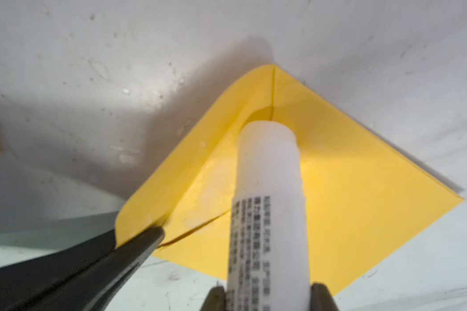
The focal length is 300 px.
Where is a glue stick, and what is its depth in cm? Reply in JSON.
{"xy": [269, 203], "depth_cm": 9.0}
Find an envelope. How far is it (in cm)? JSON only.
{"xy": [360, 194], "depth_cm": 13.7}
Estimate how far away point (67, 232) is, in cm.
14.1
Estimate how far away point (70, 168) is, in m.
0.120
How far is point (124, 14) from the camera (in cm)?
8.9
